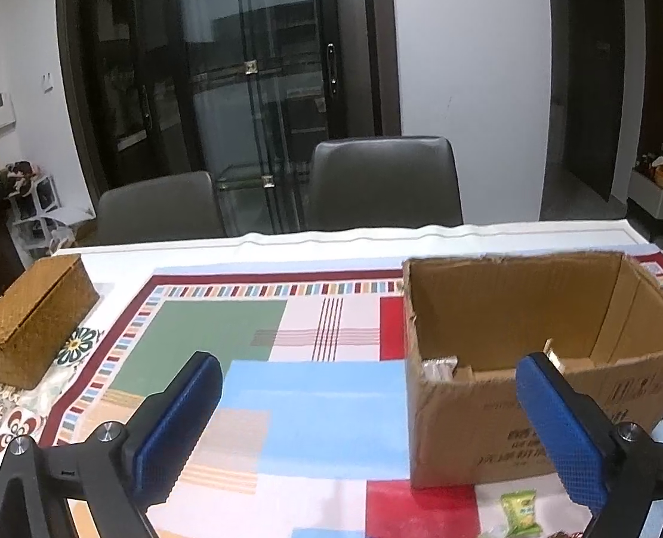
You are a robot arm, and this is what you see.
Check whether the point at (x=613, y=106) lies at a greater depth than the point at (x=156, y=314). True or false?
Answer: True
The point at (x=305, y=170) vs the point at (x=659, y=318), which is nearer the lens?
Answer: point at (x=659, y=318)
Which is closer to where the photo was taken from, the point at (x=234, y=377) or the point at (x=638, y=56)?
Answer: point at (x=234, y=377)
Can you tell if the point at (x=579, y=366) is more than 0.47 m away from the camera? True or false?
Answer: False
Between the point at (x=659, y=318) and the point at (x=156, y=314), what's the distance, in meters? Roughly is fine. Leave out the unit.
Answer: 0.66
